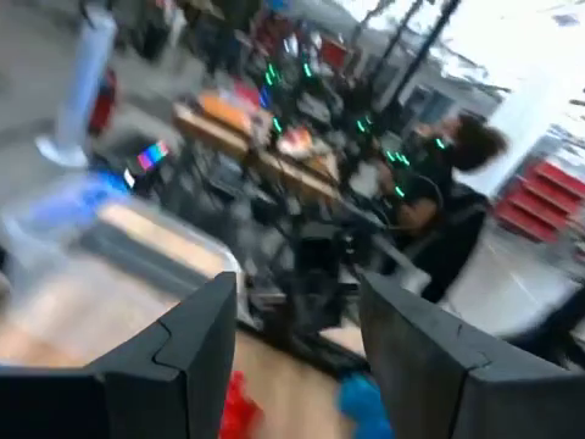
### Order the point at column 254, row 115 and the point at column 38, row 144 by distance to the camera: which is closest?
the point at column 254, row 115

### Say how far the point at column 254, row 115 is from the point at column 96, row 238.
1.60 meters

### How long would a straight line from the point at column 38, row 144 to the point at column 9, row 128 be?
0.24 meters

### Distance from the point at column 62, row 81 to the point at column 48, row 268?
4.09 meters

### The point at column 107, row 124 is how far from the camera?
3.08 meters

